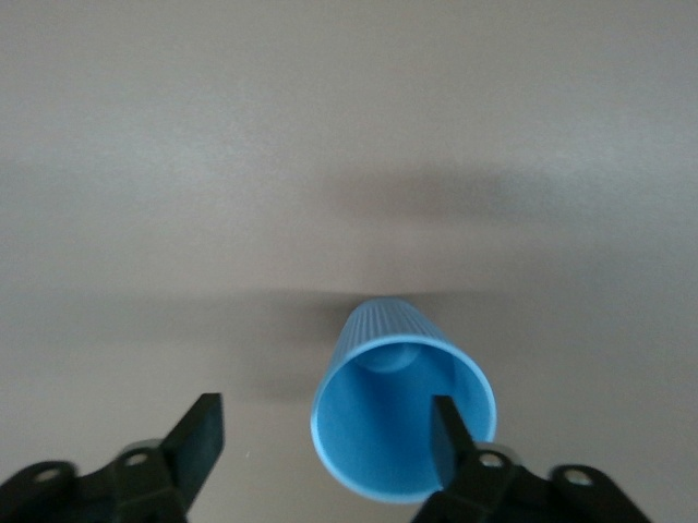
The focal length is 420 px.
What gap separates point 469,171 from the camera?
0.261m

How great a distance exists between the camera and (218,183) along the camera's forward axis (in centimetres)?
25.8

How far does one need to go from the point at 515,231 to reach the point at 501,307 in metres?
0.051

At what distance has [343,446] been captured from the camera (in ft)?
0.635

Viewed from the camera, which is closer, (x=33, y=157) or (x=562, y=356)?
(x=33, y=157)

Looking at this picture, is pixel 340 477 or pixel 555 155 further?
pixel 555 155

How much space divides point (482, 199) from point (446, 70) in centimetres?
8.0

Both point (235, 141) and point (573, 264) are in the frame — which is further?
point (573, 264)

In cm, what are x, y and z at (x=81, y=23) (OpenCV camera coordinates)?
(-15.4, -13.8, 23.8)

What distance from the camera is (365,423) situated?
0.738 feet

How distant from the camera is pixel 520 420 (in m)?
0.297

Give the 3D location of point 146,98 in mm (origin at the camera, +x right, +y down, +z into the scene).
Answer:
(-121, -99, 247)

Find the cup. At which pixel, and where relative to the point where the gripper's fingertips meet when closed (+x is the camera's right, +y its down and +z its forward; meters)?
(404, 418), offset (0.039, 0.022, 0.069)

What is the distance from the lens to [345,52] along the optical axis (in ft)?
0.804

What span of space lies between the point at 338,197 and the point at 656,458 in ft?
0.976

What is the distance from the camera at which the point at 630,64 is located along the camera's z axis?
0.822 ft

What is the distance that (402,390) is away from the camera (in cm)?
26.1

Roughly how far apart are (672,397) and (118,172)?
1.314 feet
